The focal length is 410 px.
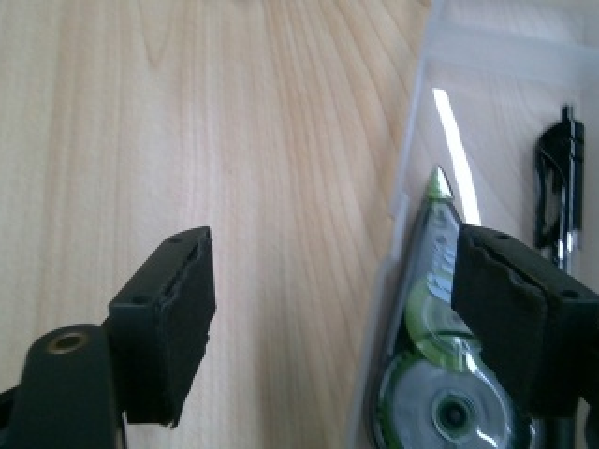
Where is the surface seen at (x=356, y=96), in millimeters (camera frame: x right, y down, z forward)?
(23, -52, 166)

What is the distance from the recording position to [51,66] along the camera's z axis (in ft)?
0.569

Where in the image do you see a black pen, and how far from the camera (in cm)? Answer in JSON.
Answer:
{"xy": [560, 176], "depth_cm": 14.4}

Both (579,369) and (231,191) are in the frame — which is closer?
(579,369)

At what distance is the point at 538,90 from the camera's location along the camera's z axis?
0.543 ft

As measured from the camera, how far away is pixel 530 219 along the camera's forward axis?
148 millimetres

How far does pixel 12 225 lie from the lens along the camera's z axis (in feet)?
0.495

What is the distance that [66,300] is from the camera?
0.465ft

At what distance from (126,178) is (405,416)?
0.128 meters

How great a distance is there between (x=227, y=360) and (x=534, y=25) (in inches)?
7.39

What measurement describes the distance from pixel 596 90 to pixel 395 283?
0.388 feet

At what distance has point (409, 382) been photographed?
119mm

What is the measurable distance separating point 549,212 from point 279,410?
11.4cm

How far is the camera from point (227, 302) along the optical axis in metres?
0.141

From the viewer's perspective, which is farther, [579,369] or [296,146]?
[296,146]

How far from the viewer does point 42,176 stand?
0.157m

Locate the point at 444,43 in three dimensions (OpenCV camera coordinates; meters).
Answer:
(0.062, -0.078, 0.174)

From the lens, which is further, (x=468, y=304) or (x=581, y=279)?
(x=581, y=279)

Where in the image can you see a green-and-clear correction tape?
(427, 373)
